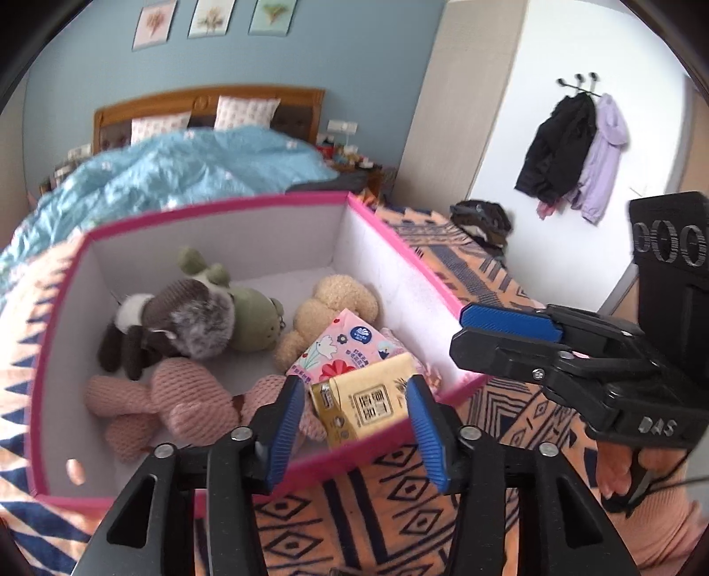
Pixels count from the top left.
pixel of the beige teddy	<333, 306>
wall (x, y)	<507, 148>
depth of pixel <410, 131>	1.905 m
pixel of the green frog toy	<253, 319>
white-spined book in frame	False
